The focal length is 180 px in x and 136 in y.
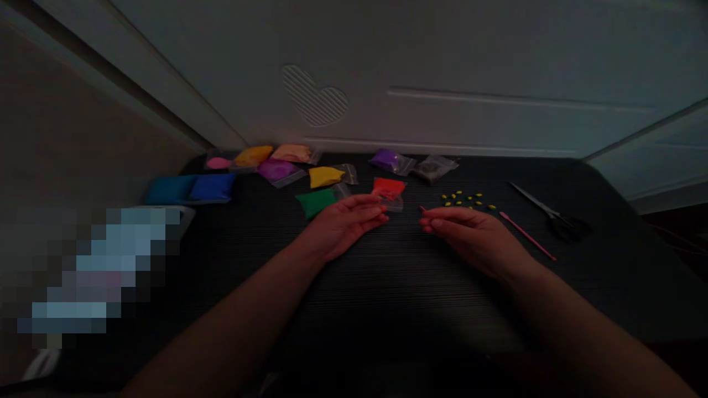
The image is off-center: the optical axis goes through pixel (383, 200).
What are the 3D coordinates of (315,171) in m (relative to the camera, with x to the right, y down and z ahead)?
(-0.114, -0.065, 0.295)

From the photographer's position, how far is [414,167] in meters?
0.312

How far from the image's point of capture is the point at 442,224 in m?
0.183

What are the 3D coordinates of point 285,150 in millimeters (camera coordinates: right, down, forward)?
(-167, -113, 299)

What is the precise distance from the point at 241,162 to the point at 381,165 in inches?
8.74

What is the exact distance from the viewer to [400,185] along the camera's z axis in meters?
0.290

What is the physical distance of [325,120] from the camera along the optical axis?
0.885 ft

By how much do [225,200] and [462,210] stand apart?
1.031ft

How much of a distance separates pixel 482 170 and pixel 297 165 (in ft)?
1.101

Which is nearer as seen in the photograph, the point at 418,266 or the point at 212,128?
the point at 418,266

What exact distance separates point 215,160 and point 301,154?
0.477 feet

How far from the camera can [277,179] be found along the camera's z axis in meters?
0.285

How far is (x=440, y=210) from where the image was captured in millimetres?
186

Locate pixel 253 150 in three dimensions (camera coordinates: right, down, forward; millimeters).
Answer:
(-213, -110, 287)

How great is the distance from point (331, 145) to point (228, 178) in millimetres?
178

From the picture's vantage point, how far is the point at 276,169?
29.5 cm

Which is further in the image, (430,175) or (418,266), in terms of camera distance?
(430,175)

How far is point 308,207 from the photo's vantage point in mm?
255

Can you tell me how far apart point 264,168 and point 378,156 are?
196 mm

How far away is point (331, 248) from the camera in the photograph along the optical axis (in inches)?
7.75
